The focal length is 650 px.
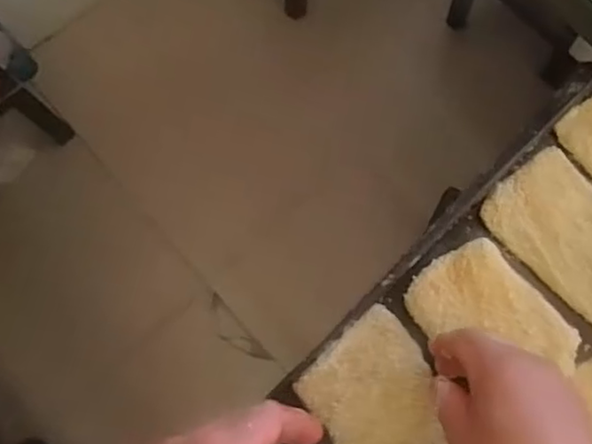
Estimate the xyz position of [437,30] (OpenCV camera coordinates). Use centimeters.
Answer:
(31.9, -43.6, 140.6)

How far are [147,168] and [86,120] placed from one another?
0.595 ft

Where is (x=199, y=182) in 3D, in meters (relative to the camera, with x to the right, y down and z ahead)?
(-0.186, -0.084, 1.345)

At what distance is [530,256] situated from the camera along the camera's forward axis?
19.31 inches

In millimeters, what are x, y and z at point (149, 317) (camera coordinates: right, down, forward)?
(-263, 171, 1296)

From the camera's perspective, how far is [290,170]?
4.542ft

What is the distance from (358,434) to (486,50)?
1.114 meters

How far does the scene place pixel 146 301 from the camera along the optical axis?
4.249 feet

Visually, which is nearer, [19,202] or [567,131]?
[567,131]

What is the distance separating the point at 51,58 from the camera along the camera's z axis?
1.490m

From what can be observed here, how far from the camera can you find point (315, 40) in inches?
57.22

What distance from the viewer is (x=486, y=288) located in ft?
1.580

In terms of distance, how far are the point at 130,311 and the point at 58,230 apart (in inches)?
8.48

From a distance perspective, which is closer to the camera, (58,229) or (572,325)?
(572,325)

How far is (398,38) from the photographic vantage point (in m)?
1.434

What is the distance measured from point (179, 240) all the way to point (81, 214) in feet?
0.647

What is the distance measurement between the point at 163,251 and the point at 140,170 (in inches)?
7.19

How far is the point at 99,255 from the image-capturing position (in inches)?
51.88

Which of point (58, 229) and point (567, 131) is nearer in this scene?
point (567, 131)

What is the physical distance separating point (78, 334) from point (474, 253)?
952 millimetres

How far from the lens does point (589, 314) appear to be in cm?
47.7
